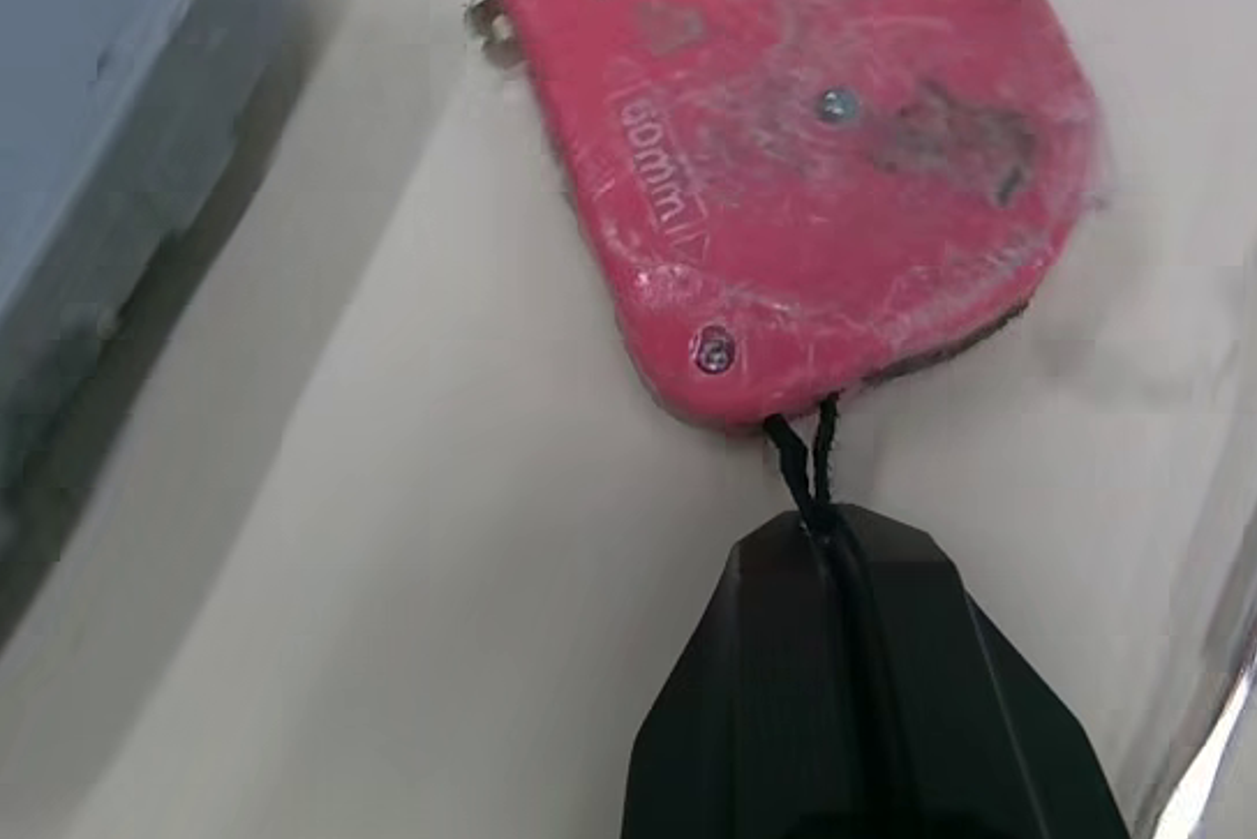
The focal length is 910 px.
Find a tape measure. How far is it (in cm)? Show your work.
Location: (819, 128)
Edge pixels: (582, 236), (1055, 13)
Size in the image = sqrt((1055 - 582)**2 + (236 - 13)**2) = 523 px
Real size ~ 5.9 cm
Distance = focal length * real size / size in the image = 910 * 5.9 / 523 = 10.3 cm
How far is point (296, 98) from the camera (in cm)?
11.7
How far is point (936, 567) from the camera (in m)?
0.081
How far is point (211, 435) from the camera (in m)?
0.107
